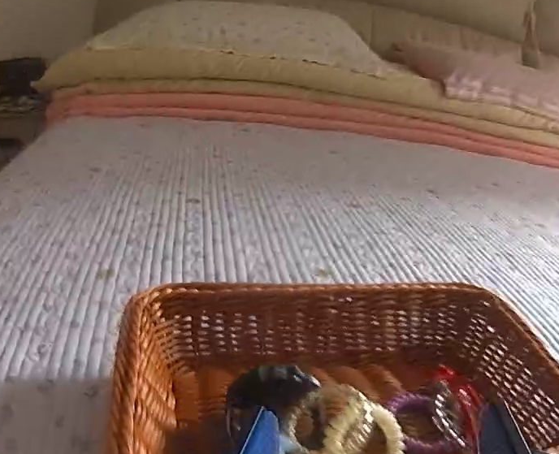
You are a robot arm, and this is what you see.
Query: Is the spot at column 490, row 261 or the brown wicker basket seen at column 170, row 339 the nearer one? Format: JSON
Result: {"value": "brown wicker basket seen at column 170, row 339"}
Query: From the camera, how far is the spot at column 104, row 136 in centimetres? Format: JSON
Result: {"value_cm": 92.6}
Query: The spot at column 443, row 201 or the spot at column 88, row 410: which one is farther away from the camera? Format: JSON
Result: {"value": "spot at column 443, row 201"}
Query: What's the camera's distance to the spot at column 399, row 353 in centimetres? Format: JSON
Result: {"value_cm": 37.5}
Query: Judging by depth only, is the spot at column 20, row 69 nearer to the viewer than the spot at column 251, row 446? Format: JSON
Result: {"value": false}
